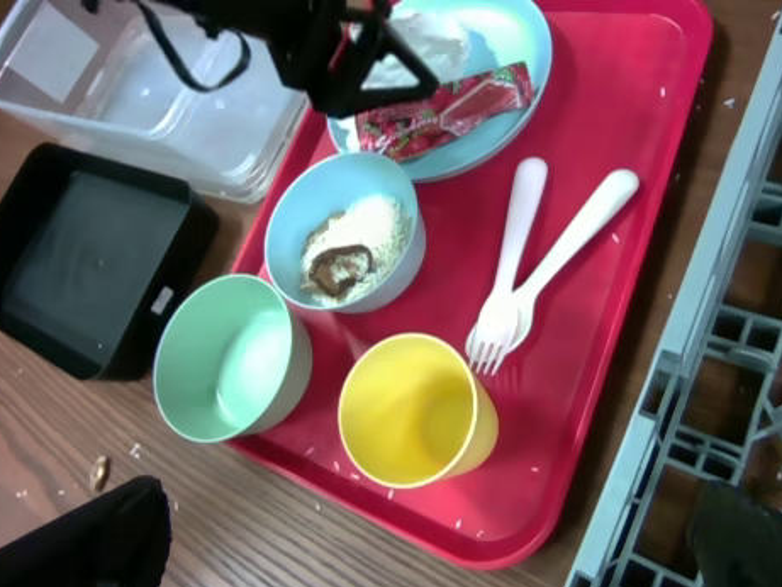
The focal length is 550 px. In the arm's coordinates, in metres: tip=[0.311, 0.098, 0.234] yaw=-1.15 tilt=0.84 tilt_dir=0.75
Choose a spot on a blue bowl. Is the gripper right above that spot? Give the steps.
Blue bowl: at (345, 238)
Going straight down, the gripper lands at: (574, 507)
Error right in the image ≈ -0.148 m
Error up in the image ≈ 0.185 m
Image right, in the arm's axes = (cos(yaw), sin(yaw)) = (cos(-1.15), sin(-1.15)) = (0.408, -0.913)
Image up, in the arm's axes = (-sin(yaw), cos(yaw)) = (0.913, 0.408)
Move = error right × image right + error up × image up = -0.148 × (0.408, -0.913) + 0.185 × (0.913, 0.408) = (0.109, 0.211) m
Target = tip + move = (0.311, 0.098) + (0.109, 0.211) = (0.420, 0.309) m
Length of the move = √(0.109² + 0.211²) = 0.237 m
Lined up (within 0.02 m)? 0.237 ≥ 0.02, so no
